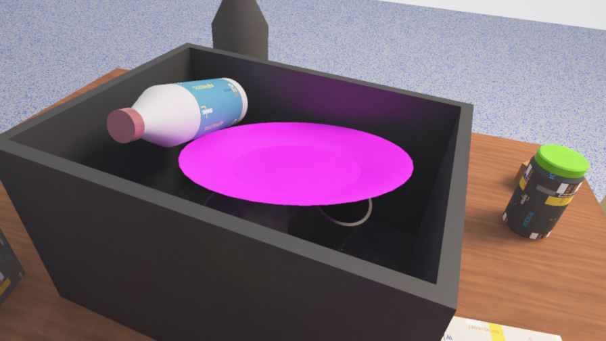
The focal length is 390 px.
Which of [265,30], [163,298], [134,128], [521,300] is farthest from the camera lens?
[265,30]

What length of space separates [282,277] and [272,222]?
0.976 ft

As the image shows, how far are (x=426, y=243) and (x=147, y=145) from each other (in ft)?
1.229

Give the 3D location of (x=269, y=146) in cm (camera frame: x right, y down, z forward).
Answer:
(-4.1, -2.9, 47.7)

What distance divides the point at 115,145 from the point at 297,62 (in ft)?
8.180

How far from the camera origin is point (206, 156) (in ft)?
1.355

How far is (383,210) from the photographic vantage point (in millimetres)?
580

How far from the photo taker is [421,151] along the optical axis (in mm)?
505

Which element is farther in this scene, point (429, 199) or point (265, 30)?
point (265, 30)

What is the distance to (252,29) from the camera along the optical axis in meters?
0.576

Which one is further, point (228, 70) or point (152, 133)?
point (228, 70)

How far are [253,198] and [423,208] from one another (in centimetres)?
32.0

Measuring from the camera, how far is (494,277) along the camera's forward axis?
535 mm

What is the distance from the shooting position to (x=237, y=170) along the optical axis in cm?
40.2

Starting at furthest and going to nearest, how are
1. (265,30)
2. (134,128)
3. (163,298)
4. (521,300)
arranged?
(265,30) > (521,300) > (163,298) > (134,128)

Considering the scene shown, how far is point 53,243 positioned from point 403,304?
0.349 metres

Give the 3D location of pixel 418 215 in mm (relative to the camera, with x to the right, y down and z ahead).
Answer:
(168, 65, 562)

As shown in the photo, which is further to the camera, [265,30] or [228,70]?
[265,30]

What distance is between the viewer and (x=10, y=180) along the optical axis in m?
0.355

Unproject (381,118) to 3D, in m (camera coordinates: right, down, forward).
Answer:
(0.101, -0.067, 0.500)

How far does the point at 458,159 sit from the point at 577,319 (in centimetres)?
30.8

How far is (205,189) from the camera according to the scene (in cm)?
63.9

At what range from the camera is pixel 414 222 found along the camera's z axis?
57.2 centimetres
